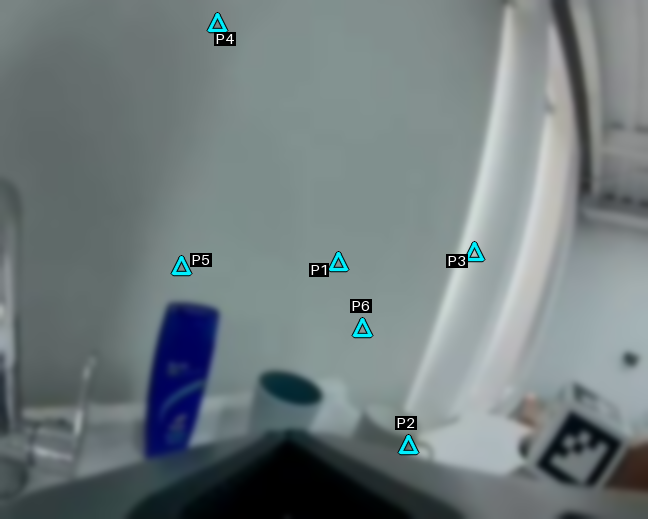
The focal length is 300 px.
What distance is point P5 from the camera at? 41.7 centimetres
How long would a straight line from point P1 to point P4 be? 49.4 centimetres
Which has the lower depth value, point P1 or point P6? point P1
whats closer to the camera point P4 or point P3 point P4
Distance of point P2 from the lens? 35.2 centimetres
